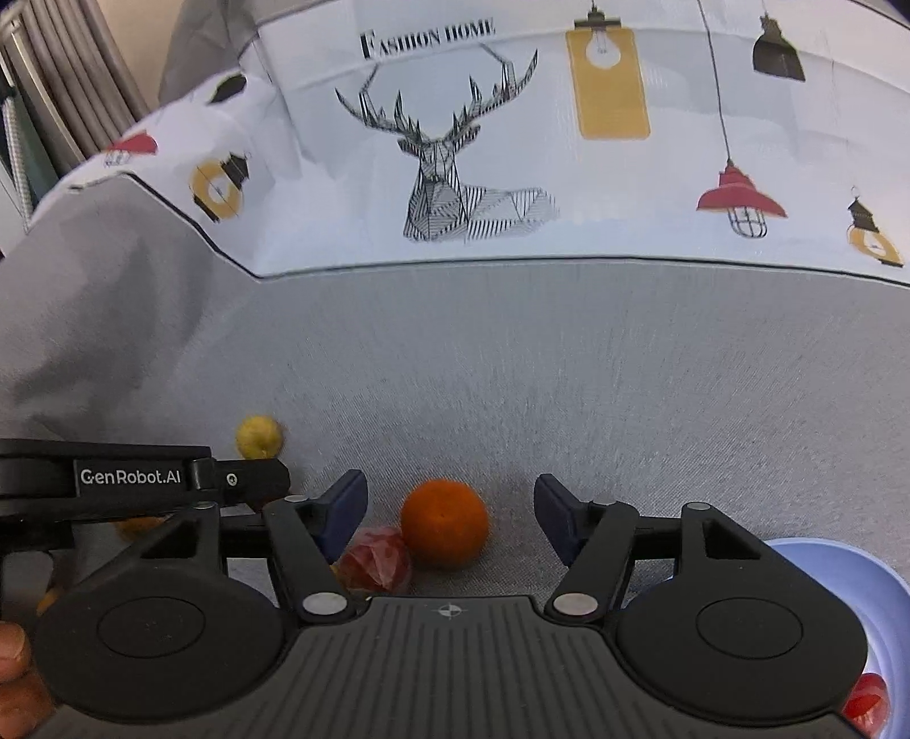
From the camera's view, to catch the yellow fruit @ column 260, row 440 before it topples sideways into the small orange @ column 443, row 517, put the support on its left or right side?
right
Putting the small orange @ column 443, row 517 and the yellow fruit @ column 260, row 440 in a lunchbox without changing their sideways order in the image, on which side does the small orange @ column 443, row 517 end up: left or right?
right
